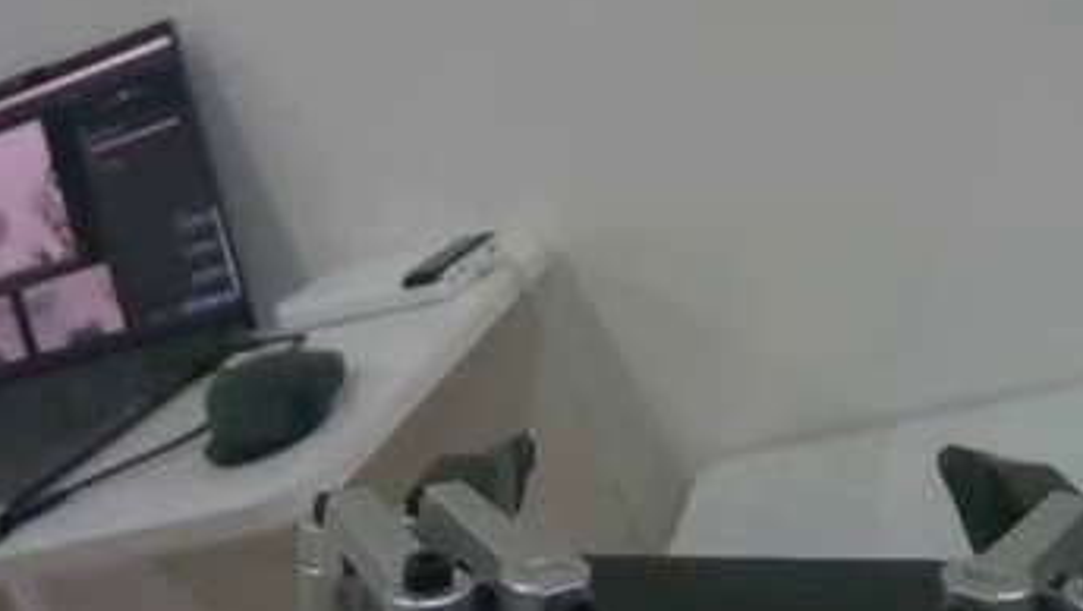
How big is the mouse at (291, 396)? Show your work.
Physical size ≈ 7.3 cm
Edges: (210, 423), (344, 379)
Size in pixels = √((344 − 210)² + (423 − 379)²) = 141 px
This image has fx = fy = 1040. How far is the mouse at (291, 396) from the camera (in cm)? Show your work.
Depth = focal length × physical size / size in pixels = 1040 × 7.3 / 141 = 53.8 cm
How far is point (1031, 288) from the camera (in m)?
0.731
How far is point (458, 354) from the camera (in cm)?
64.6
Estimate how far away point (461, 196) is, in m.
0.808
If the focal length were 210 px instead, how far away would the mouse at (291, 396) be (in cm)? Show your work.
Depth = focal length × physical size / size in pixels = 210 × 7.3 / 141 = 10.9 cm
